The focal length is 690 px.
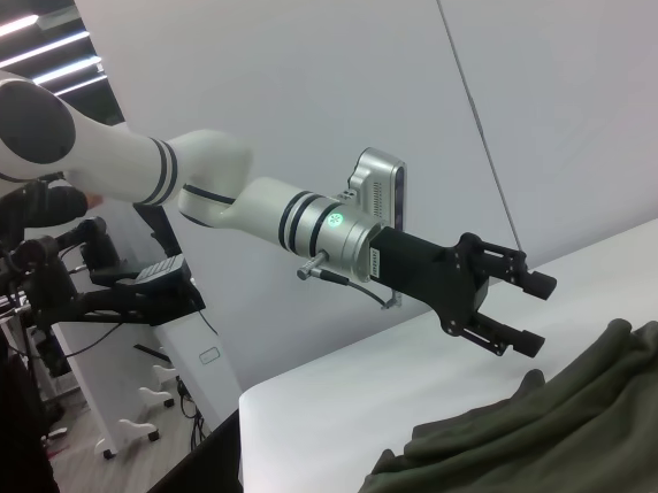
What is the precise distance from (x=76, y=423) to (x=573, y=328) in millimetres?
4087

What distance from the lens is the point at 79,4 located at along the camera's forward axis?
0.84 meters

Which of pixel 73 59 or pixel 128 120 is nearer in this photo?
pixel 128 120

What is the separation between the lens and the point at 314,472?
583 millimetres

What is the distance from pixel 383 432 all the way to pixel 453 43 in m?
0.51

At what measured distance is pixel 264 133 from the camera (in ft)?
2.87

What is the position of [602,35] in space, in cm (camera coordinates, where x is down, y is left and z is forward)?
(-27.1, -35.0, 89.6)

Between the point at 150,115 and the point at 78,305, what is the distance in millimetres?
1013

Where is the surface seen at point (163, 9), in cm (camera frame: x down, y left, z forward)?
(-28.4, 19.7, 84.5)

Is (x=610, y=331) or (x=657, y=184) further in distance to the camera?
(x=657, y=184)

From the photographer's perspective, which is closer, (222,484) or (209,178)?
(209,178)

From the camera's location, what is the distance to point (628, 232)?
904 mm

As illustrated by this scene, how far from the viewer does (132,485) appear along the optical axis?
9.595ft

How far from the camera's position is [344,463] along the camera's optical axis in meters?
0.58

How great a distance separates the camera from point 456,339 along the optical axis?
75.9 cm

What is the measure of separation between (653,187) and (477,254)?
0.49 meters

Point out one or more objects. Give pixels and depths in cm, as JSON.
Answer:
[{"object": "plain pale wall", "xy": [565, 98], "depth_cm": 90.3}]

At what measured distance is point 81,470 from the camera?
3355 millimetres
